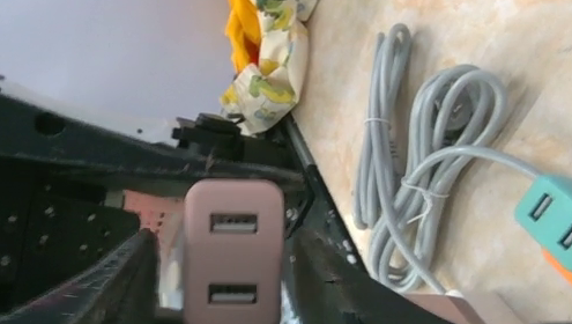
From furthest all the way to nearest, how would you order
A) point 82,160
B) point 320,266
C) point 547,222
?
point 547,222 > point 82,160 > point 320,266

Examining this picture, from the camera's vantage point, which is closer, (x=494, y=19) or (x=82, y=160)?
(x=82, y=160)

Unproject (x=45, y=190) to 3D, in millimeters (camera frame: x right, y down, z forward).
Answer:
(-85, 10, 169)

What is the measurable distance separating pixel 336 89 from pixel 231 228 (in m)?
0.452

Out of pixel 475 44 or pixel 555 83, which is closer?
pixel 555 83

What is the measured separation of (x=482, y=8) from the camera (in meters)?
0.381

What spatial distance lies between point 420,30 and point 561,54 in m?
0.147

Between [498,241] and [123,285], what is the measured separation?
0.936ft

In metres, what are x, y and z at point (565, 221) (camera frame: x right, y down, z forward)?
(0.111, 0.024, 0.208)

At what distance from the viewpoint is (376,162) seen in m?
0.403

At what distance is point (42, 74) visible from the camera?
78.7 cm

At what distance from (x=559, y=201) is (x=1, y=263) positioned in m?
0.212

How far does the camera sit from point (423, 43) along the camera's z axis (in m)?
0.436

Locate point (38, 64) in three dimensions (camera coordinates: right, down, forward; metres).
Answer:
(-0.402, -0.158, 0.778)

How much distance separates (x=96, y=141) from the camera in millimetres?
150

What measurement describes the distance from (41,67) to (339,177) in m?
0.550

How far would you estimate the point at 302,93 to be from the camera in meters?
0.638

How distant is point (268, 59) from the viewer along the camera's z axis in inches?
25.33

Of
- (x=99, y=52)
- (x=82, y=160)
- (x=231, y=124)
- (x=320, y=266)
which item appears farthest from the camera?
(x=99, y=52)

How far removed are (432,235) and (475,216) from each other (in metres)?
0.032

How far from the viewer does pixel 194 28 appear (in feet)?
2.676

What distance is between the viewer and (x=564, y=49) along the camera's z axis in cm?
31.3

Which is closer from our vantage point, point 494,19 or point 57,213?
point 57,213
